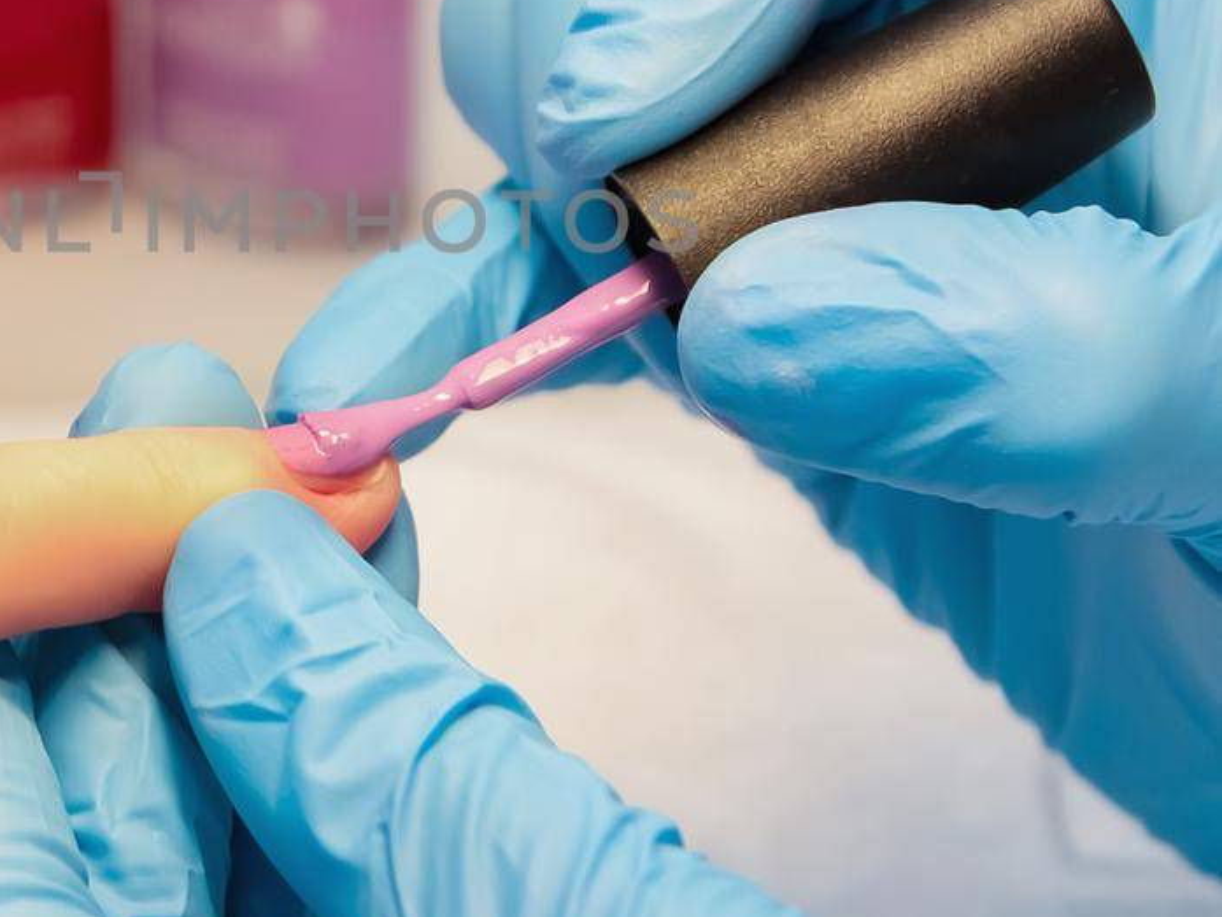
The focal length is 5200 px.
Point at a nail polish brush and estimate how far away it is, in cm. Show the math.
Pixel: (819, 151)
Opposite edges: (281, 454), (1114, 16)
Span in pixels = √((1114 - 281)² + (454 - 16)²) = 941 px
Real span ≈ 6.9 cm
Depth = focal length × real span / span in pixels = 5200 × 6.9 / 941 = 38.1 cm
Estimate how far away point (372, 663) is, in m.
0.369
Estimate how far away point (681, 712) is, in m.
0.459
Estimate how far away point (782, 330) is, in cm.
37.1
